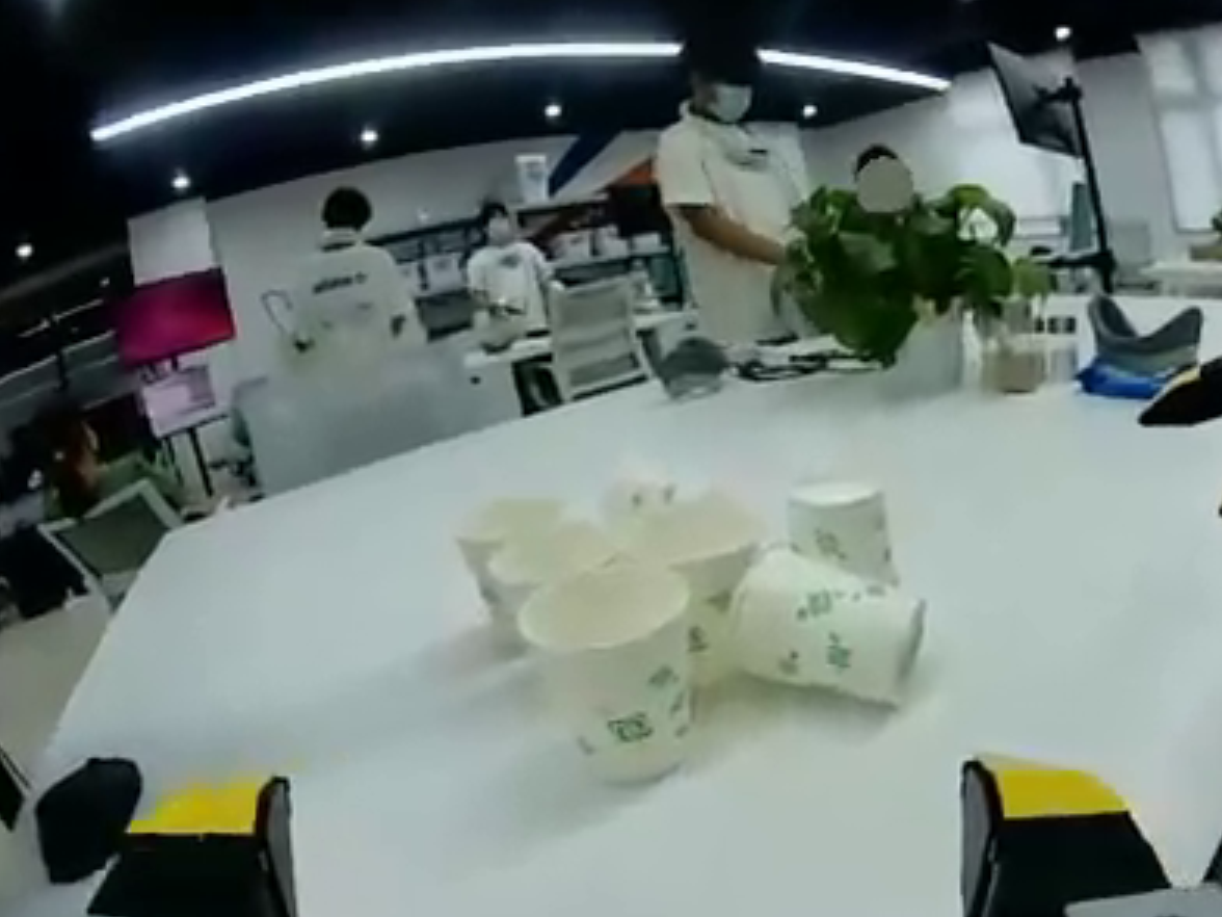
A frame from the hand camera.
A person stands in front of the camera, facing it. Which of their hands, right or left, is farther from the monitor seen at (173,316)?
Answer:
left
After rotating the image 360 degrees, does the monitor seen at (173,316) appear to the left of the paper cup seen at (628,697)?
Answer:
yes
